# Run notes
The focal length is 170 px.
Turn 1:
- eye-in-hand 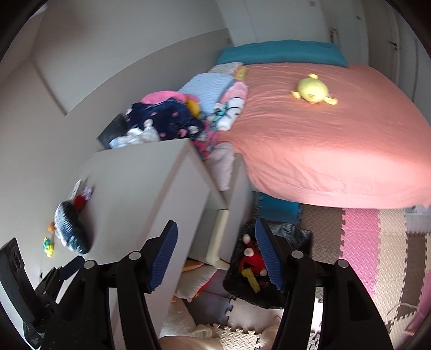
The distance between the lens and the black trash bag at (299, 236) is 64.6 centimeters.
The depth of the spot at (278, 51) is 116.0 centimeters.
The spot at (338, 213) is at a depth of 78.6 centimeters.
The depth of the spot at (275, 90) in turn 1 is 90.9 centimeters.
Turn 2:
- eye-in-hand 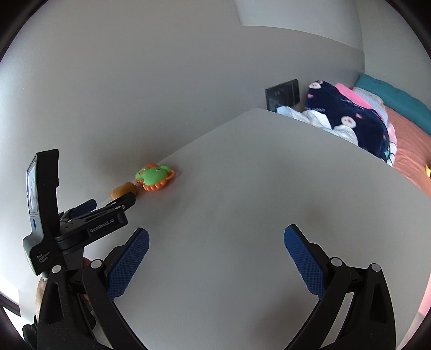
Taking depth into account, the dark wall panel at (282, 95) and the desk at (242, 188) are 36.5 centimeters apart.
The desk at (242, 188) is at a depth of 21.9 centimeters.
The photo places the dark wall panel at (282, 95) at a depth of 41.1 centimeters.
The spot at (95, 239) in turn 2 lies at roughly 11.9 centimeters from the camera.
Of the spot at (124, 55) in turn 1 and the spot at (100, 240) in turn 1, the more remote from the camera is the spot at (124, 55) in turn 1.
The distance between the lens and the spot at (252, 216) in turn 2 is 18.7 centimeters.
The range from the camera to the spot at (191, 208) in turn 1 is 38.6 centimeters.
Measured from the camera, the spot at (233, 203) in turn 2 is 20.6 centimeters away.
